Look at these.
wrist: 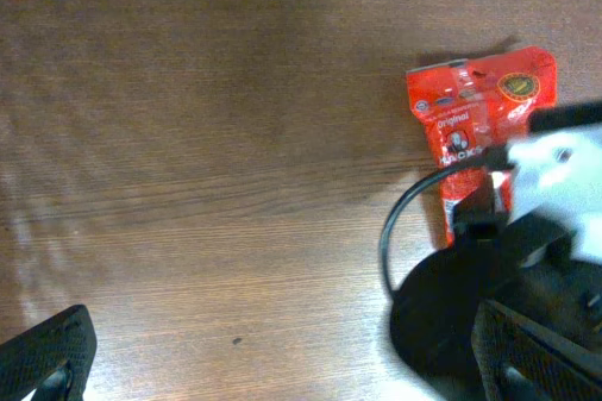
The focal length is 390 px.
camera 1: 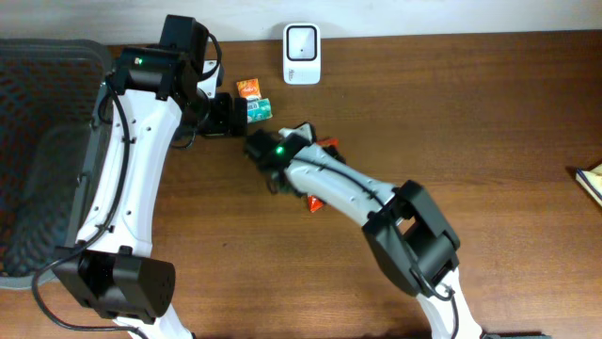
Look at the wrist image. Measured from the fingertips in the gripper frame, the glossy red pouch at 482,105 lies 143 mm right, 3 mm up and 208 mm forward.
